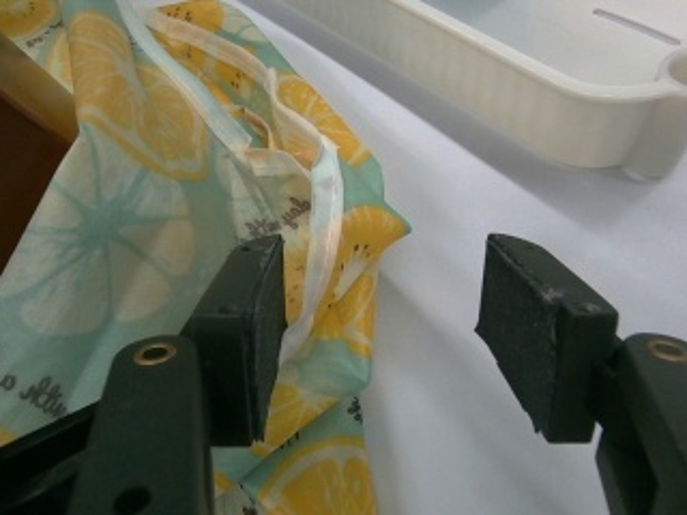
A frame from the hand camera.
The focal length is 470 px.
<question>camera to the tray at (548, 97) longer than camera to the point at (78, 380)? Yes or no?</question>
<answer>yes</answer>
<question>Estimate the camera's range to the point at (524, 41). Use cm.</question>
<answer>Depth: 18.5 cm.</answer>
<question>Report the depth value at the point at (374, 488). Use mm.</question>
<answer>125 mm.</answer>
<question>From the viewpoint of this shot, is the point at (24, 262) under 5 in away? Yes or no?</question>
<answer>yes</answer>
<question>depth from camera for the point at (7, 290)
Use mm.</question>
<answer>About 87 mm from the camera.</answer>
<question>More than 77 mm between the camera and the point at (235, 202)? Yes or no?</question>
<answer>yes</answer>
